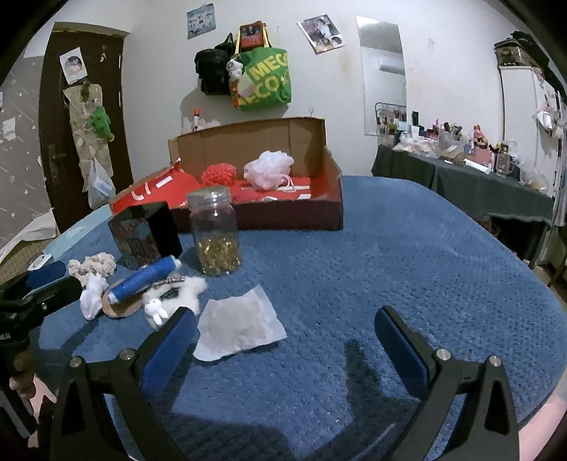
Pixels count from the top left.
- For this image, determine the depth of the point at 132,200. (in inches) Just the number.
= 12.7
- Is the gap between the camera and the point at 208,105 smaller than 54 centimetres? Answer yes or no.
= no
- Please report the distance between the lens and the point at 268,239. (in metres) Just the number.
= 0.248
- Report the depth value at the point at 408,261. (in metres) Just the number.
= 0.192
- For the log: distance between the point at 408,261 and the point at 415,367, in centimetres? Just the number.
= 15.4
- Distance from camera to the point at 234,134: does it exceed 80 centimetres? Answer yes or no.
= no
